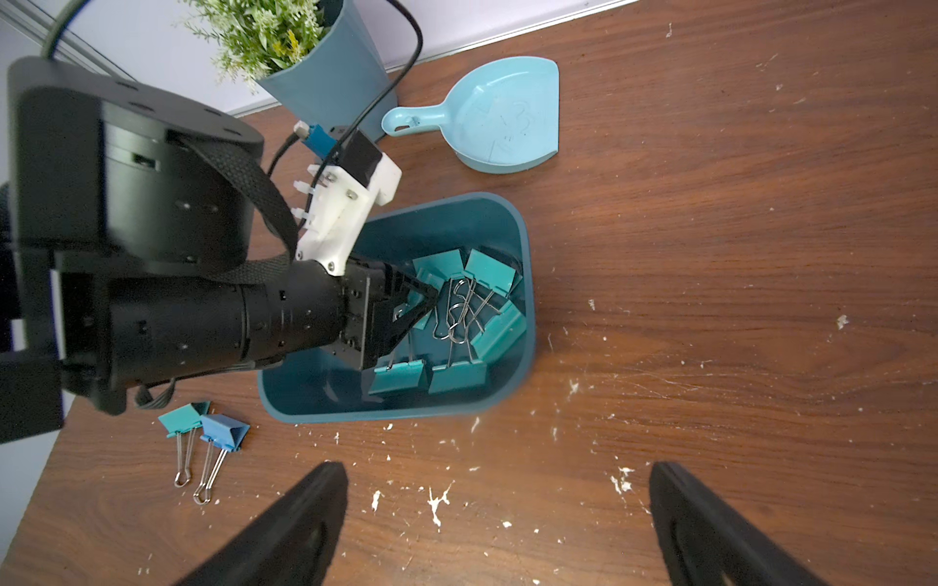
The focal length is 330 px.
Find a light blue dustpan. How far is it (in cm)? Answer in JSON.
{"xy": [496, 118], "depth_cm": 38.8}
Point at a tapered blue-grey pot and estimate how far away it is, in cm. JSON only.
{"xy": [327, 88], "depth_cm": 35.7}
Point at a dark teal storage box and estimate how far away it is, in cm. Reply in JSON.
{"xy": [310, 391], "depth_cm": 32.2}
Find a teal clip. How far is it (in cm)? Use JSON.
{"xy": [183, 420], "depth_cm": 37.9}
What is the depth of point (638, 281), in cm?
28.1
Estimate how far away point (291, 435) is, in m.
0.340
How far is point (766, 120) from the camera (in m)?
0.295
